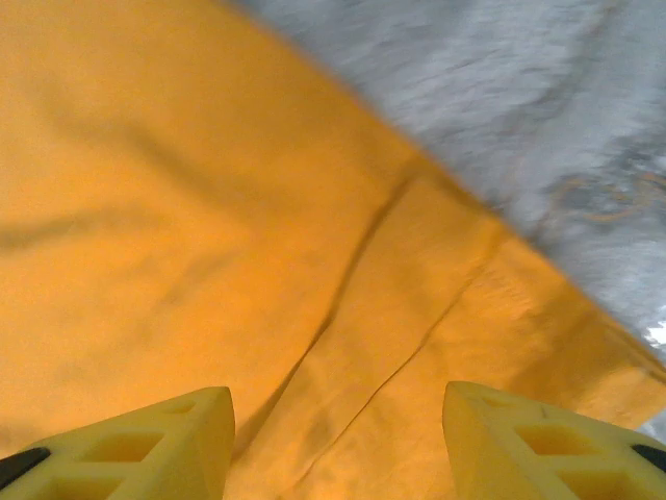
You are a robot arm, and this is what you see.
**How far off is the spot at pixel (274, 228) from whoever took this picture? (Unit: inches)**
6.6 inches

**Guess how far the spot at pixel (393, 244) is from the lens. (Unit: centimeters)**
15.4 centimeters

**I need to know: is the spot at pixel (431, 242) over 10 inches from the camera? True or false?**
False

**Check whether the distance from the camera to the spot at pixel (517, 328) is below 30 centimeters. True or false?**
True

